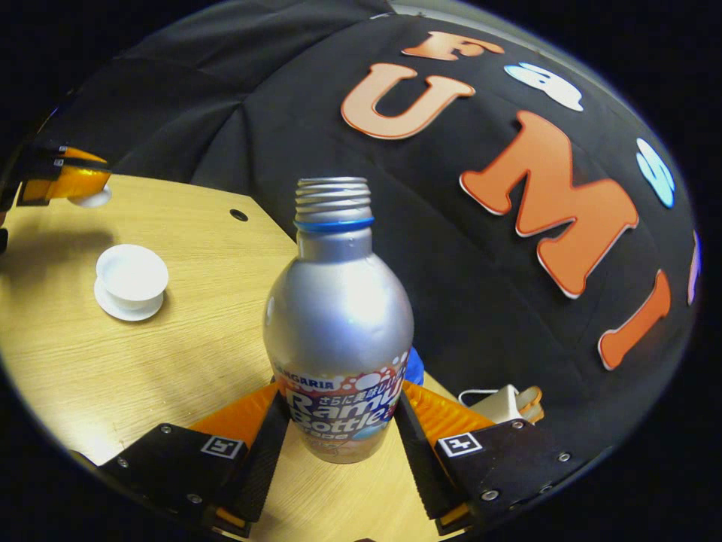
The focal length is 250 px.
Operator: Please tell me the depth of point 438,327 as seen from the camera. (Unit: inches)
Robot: 20.8 inches
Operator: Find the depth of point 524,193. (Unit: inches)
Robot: 15.0 inches
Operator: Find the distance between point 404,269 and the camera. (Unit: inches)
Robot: 21.1 inches
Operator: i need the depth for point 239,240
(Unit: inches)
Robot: 19.2 inches
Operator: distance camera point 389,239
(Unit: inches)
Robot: 21.2 inches
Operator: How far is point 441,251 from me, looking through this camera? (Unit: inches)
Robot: 19.1 inches
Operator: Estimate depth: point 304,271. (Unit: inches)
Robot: 3.2 inches
